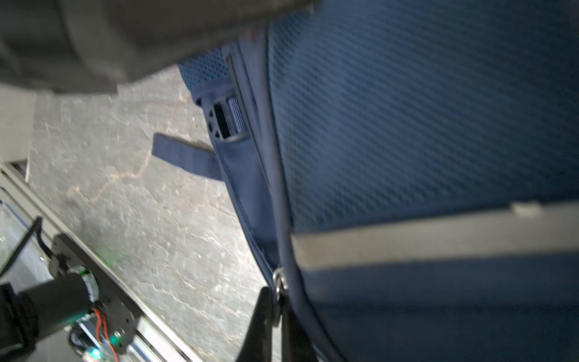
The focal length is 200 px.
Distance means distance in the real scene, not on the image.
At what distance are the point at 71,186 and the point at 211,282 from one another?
11.01 inches

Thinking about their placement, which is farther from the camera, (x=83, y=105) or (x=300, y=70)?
(x=83, y=105)

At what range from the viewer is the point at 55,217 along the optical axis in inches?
13.17

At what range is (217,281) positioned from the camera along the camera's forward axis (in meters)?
0.219

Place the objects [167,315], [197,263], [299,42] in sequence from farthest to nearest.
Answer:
[167,315] > [197,263] > [299,42]

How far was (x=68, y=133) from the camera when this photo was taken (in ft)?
1.003

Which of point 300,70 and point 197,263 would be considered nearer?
point 300,70

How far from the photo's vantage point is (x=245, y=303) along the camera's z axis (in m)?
0.208

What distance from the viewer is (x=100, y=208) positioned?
0.289 meters

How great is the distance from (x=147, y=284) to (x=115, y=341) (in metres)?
0.100

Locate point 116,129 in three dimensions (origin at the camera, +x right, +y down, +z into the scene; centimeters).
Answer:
(-21.1, -6.3, 26.5)

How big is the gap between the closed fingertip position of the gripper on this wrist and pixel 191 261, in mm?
173

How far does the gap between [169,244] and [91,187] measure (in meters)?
0.161

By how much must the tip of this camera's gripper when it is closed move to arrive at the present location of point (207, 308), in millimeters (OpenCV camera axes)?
(-78, 83, 133)

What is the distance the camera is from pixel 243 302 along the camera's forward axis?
0.687ft

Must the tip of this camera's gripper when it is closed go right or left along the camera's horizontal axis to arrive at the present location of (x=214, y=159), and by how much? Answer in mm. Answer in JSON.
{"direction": "left", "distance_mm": 64}

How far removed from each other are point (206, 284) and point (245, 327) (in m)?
0.060

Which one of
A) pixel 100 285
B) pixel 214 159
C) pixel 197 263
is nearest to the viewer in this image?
pixel 214 159

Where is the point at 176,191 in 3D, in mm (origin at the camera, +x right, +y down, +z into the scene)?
(-116, 11, 233)

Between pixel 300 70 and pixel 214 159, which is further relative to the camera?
pixel 214 159

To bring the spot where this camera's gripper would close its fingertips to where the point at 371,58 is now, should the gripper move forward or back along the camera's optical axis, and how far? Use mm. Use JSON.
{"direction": "back", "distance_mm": 43}

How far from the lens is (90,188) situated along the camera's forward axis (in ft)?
0.967

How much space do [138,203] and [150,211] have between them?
0.079ft

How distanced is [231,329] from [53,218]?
0.358 m

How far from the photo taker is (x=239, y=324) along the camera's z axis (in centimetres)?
21.3

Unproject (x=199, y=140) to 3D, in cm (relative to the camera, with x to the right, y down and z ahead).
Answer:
(-8.4, -4.1, 21.7)

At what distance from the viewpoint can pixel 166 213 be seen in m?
0.241
